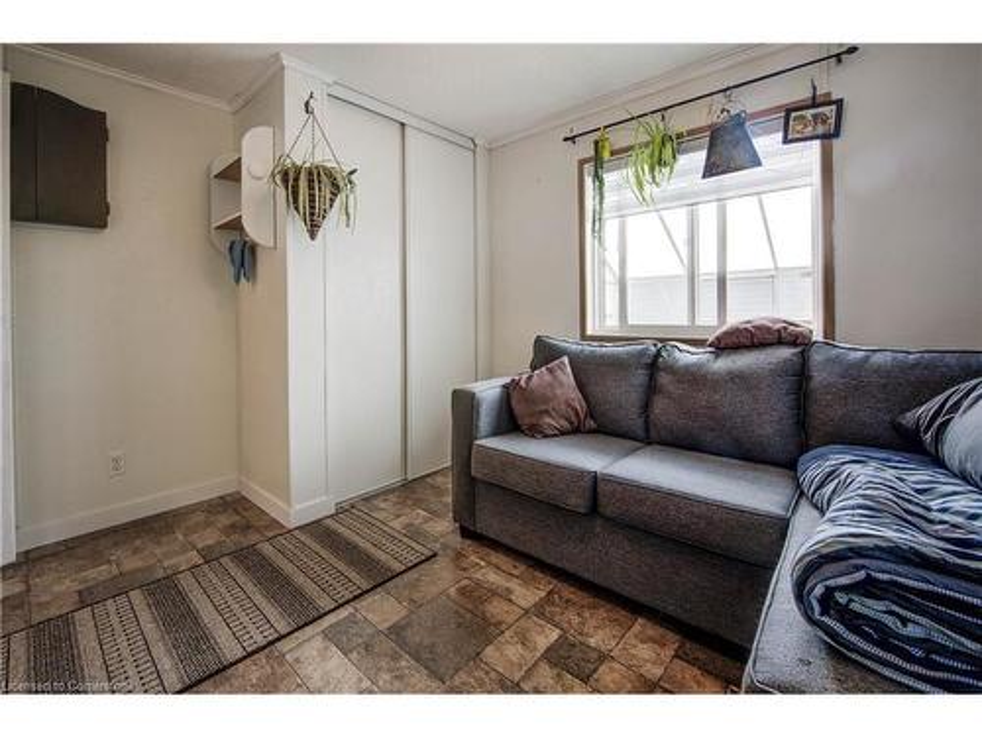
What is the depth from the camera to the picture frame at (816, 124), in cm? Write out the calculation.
Edges: (783, 125), (842, 117)
Real size across the line of sight ≈ 26.3 cm
Apparent size = √((842 - 783)² + (125 - 117)²) = 60 px
Focal length ≈ 440 px
Depth = focal length × real size / apparent size = 440 × 26.3 / 60 = 192.9 cm
